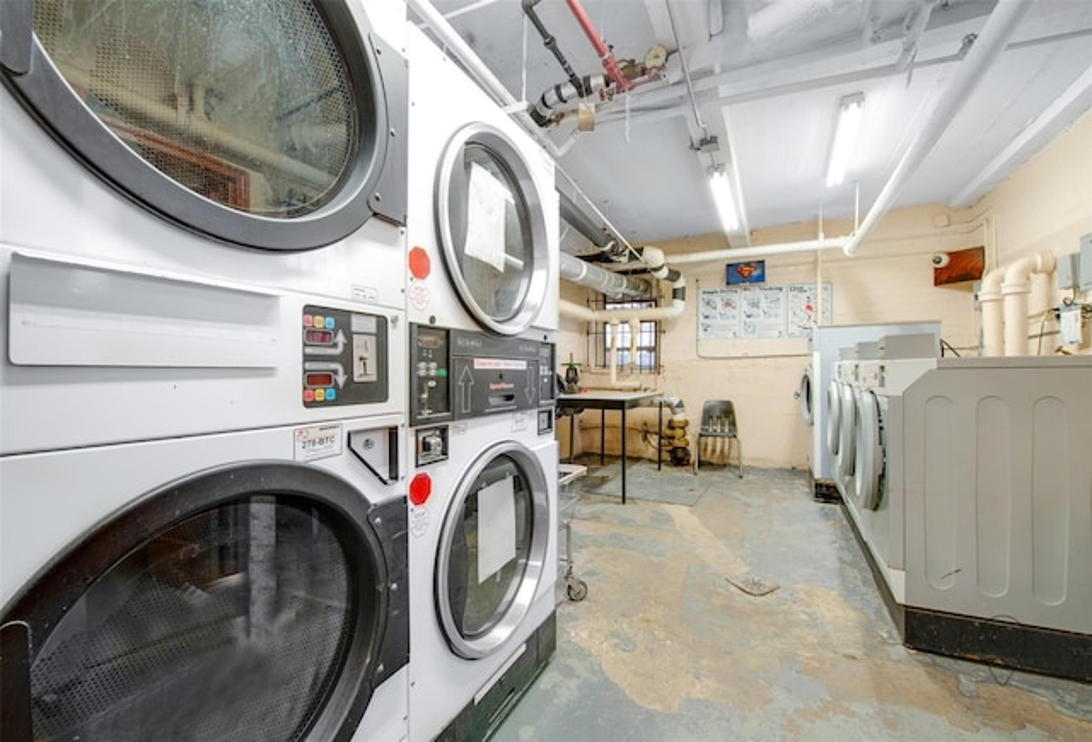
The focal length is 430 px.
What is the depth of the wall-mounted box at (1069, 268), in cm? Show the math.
Edges: (1067, 253), (1067, 289)
Real span ≈ 22.1 cm
Span in pixels = 289 − 253 = 36 px
Depth = focal length × real span ÷ span in pixels = 430 × 22.1 ÷ 36 = 264.0 cm
